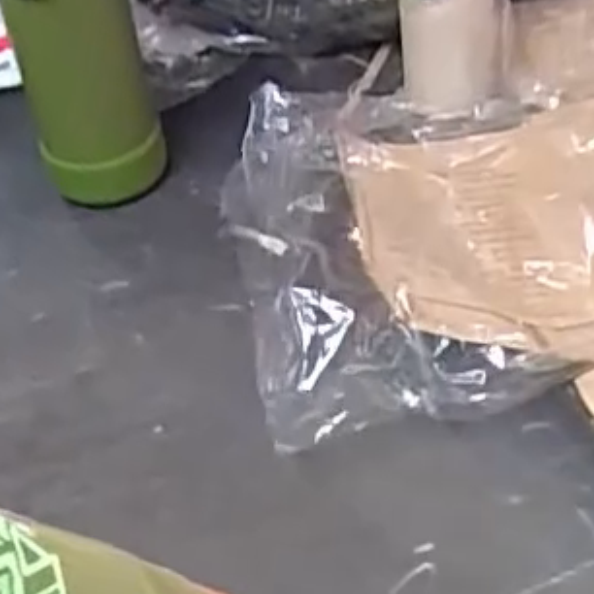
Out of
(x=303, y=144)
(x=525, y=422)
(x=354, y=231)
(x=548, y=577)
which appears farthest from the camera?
(x=303, y=144)

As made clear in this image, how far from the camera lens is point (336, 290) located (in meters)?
0.683

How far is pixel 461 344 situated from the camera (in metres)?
0.686

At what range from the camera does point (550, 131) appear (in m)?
0.887

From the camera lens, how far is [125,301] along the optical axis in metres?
0.807

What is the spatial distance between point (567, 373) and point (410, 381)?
106 mm

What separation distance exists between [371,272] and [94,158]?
0.285m

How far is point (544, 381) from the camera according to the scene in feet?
2.210

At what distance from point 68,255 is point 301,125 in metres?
0.220

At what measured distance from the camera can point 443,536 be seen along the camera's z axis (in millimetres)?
600

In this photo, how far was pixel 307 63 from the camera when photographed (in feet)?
3.480

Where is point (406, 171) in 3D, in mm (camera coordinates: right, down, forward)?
(88, -100, 861)

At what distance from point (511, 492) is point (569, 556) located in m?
0.050

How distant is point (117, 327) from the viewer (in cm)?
77.4

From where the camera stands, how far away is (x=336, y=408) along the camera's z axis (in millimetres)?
646

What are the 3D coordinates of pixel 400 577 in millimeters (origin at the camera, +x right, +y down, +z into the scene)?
(57, 154, 596)

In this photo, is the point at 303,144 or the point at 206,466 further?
the point at 303,144

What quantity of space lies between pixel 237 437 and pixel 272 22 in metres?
0.510

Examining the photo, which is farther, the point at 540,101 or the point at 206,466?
the point at 540,101

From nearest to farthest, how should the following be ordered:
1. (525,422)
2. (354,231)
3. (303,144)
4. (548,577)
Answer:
(548,577)
(525,422)
(354,231)
(303,144)

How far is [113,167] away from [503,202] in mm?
309

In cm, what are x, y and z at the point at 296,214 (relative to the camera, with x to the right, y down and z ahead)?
(-0.1, -5.8, 75.8)

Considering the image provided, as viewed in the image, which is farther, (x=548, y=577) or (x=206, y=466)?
(x=206, y=466)
